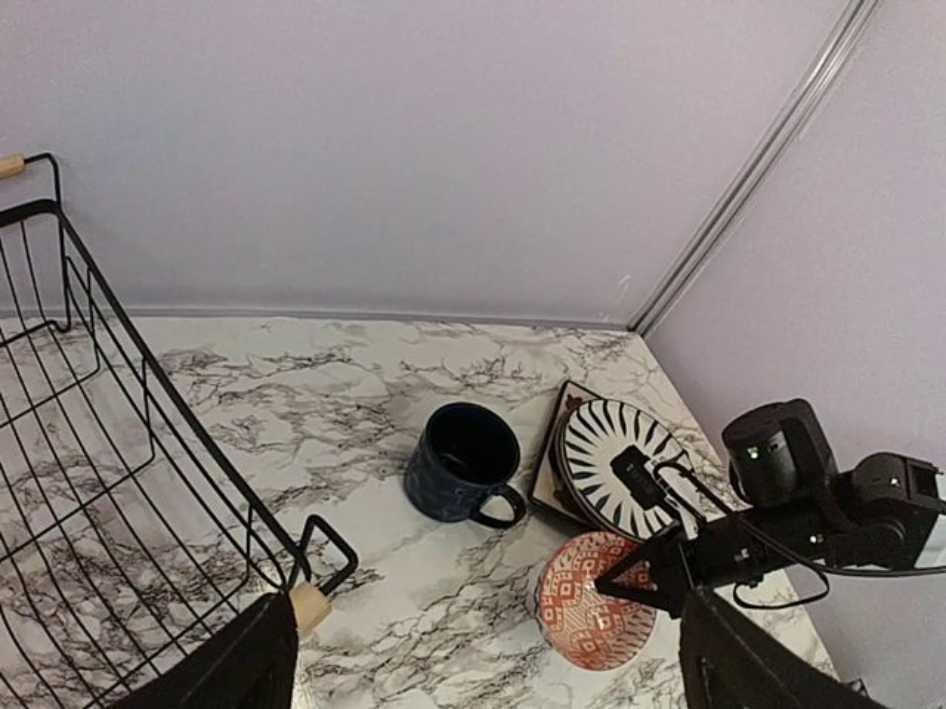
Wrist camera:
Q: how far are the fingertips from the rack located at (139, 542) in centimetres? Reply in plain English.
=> I'd put it at 36.4 cm.
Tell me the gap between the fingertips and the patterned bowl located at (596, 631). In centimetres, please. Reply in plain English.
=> It's 34.9 cm.
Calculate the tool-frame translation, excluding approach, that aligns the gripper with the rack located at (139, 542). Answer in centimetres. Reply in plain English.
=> The gripper should go 27.5 cm to the left and 17.3 cm down.
